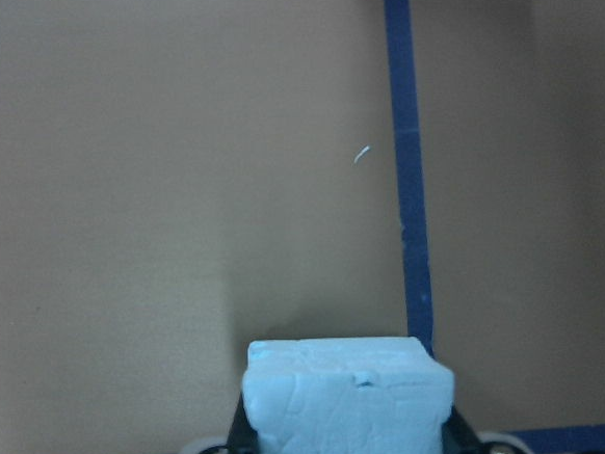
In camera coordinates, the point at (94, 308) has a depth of 18.5 cm.
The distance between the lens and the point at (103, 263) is 18.6 cm.
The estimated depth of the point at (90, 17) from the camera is 18.9 cm.
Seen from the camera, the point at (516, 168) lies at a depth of 18.6 cm.
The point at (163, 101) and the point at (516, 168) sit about 13.8 cm from each other.
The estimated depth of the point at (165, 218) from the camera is 18.6 cm.
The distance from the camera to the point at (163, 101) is 18.8 cm.
